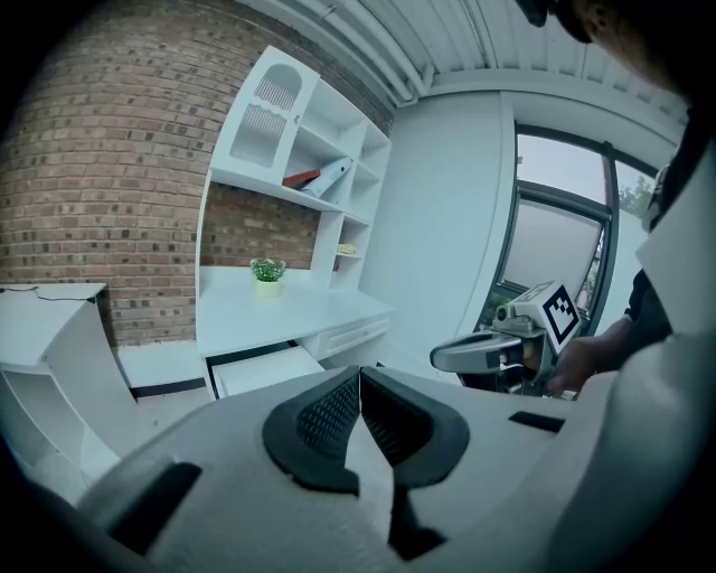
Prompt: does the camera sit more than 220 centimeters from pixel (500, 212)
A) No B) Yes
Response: A)

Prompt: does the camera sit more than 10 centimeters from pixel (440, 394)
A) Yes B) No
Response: B)

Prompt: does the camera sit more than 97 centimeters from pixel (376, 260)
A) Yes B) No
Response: A)

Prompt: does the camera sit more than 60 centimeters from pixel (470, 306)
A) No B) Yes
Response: B)

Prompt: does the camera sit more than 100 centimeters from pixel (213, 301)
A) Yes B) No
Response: B)

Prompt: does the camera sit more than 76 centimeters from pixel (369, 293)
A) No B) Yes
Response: B)

